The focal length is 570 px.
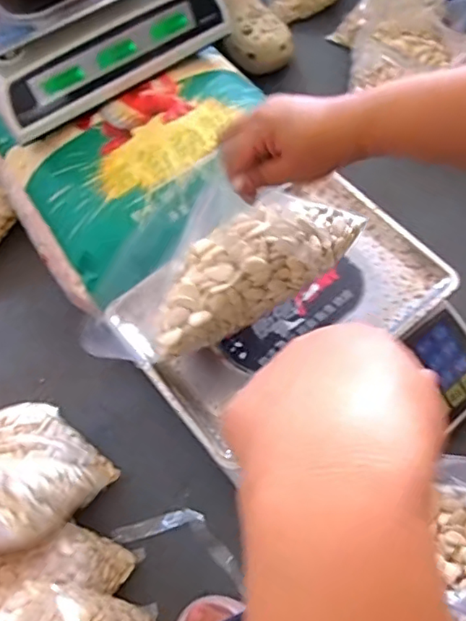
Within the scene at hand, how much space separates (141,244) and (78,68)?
0.752 feet

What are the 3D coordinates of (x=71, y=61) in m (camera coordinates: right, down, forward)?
(-0.197, -0.303, 0.712)

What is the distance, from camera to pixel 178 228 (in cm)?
71.9

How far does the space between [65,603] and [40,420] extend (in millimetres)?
210

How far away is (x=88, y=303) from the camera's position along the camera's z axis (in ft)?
2.329

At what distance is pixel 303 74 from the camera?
0.999 meters

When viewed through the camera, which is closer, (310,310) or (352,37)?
(310,310)

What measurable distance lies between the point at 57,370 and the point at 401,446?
657 mm

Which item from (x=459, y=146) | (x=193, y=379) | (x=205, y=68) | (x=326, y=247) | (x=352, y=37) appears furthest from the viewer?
(x=352, y=37)

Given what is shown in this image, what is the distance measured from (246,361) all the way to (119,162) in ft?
0.991

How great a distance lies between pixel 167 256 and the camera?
0.719 metres

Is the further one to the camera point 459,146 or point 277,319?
point 277,319

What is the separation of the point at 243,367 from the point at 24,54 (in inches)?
18.07

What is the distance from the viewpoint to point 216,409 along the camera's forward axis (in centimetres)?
59.5

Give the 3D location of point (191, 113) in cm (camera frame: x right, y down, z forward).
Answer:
(-5.3, -25.6, 75.2)

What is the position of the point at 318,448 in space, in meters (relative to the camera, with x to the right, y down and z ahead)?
(0.024, 0.040, 0.162)

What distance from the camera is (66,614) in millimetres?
485

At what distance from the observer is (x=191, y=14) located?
77.2 centimetres

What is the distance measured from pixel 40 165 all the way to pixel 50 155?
1.9cm

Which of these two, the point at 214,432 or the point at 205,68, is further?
the point at 205,68

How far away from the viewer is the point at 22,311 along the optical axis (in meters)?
0.804

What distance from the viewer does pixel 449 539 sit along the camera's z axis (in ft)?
1.909

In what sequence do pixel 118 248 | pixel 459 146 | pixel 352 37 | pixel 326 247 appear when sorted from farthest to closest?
pixel 352 37, pixel 118 248, pixel 326 247, pixel 459 146
